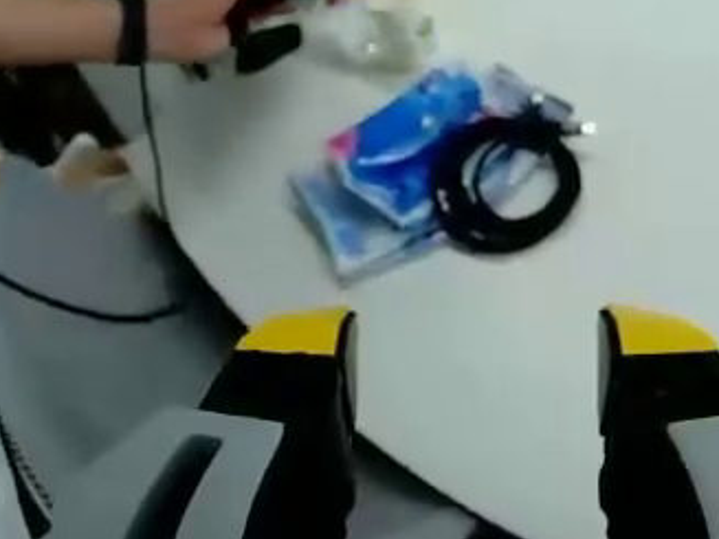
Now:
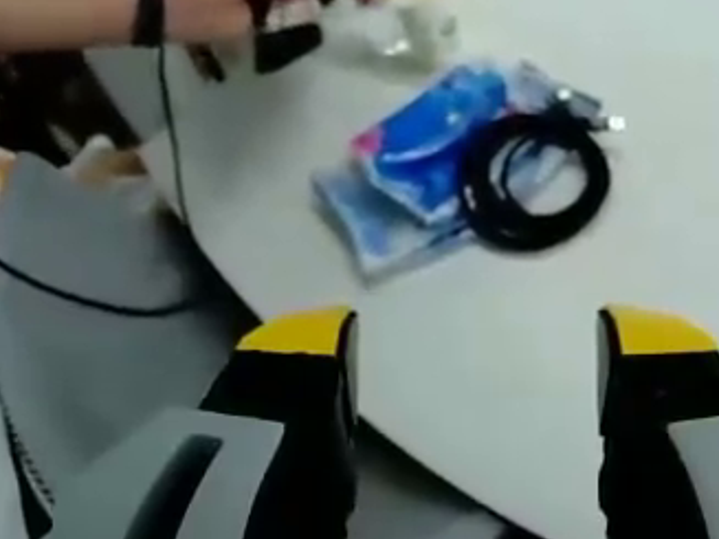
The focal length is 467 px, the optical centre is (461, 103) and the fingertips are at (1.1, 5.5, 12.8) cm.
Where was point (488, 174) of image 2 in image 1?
[461, 178]
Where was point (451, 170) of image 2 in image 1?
[425, 174]
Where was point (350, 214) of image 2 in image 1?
[326, 216]
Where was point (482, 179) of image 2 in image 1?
[455, 182]
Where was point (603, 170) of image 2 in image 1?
[574, 174]
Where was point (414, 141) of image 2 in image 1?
[388, 145]
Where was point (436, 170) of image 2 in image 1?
[410, 173]
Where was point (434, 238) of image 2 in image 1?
[407, 240]
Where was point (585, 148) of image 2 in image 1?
[557, 152]
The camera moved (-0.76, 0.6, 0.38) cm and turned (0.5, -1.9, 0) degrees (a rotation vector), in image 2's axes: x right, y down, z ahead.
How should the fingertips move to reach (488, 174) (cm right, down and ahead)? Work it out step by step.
In image 1: (461, 178)
Lens distortion: too large to triangulate
Depth ≈ 31.9 cm
Right of the camera = (x − centre x) × depth / focal length = (488 − 461) × 31.9 / 467 = 1.8 cm
Down from the camera = (y − centre y) × depth / focal length = (174 − 103) × 31.9 / 467 = 4.8 cm
Offset = (right, down, depth) − fingertips = (1.8, 4.8, 31.9) − (1.1, 5.5, 12.8) = (0.7, -0.7, 19.1) cm
Between the fingers? no
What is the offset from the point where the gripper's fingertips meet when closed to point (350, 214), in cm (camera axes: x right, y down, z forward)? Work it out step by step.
In image 1: (326, 216)
Lens distortion: small
Corrected for the turn = (326, 216) rotated by (-0.5, 1.9, 0) degrees = (342, 219)
Parallax in x = 342 − 350 = -8 px, too small to triangulate
Depth ≈ 31.3 cm
Right of the camera ≈ -7.8 cm
Down from the camera ≈ 7.8 cm
Offset = (right, down, depth) − fingertips = (-7.8, 7.8, 31.3) − (1.1, 5.5, 12.8) = (-8.9, 2.3, 18.5) cm
Between the fingers? no
